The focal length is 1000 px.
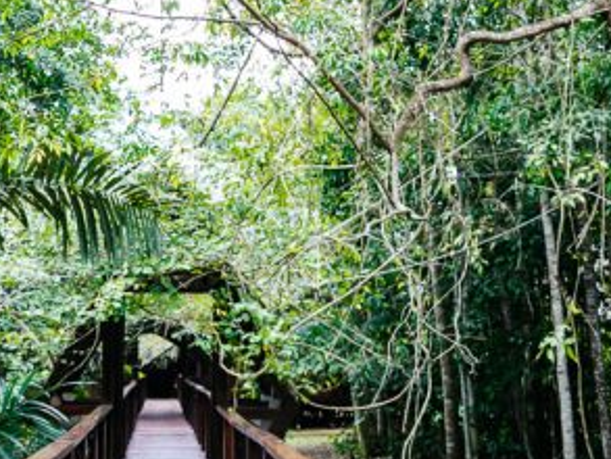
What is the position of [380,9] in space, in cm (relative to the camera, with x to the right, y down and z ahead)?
(47, -144, 688)

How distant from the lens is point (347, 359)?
26.4 ft

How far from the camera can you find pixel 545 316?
30.5ft

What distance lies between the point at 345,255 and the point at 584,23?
2.19 metres

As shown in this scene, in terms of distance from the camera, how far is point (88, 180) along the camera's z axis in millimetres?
4016

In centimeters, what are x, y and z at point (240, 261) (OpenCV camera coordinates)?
(-46, 23, 705)

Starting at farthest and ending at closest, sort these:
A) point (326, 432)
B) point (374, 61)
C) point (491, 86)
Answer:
point (326, 432) > point (491, 86) > point (374, 61)

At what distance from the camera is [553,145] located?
657cm

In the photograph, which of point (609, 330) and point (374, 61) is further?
point (609, 330)

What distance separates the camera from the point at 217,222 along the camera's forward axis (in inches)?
283

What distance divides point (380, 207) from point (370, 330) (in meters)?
3.34

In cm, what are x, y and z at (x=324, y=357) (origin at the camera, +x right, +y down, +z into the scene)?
(15, 105, 814)

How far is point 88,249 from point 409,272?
2362mm

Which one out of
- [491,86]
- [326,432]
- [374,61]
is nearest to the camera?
[374,61]

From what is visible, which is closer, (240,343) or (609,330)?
(240,343)

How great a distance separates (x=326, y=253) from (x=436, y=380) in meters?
4.38

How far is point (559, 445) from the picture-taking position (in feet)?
32.2

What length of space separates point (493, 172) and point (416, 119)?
2.45 m

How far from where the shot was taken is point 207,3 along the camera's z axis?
268 inches

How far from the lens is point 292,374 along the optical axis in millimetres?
8217

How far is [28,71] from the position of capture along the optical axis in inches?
344

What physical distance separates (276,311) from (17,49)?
284cm
